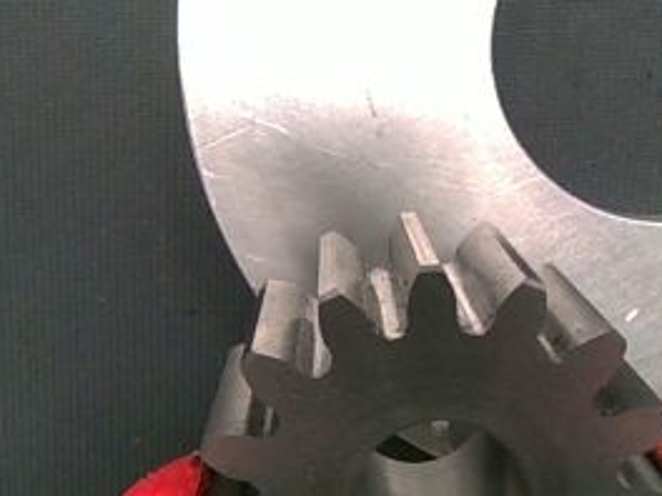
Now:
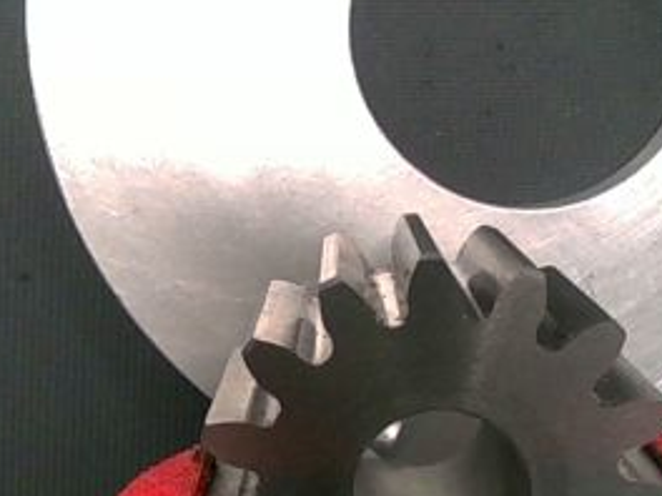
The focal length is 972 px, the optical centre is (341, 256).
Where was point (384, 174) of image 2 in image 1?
[518, 182]
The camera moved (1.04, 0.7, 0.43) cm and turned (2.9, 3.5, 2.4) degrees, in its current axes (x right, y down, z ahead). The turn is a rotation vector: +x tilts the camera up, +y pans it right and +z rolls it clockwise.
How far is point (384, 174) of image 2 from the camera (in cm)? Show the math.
Match in image 1: (518, 182)
Lens distortion: small
Without the rotation = (518, 182) rotated by (-2.9, -3.5, -2.4) degrees = (455, 226)
Parallax in x = 455 - 384 = 71 px
Pixels from centre = 455 - 341 = 114 px
Depth = (focal length × move right - pixels from centre × move ahead) / parallax = (972 × 1.04 - 114 × 0.43) / 71 = (1010.88 - 49.02) / 71 = 961.86 / 71 = 13.5 cm
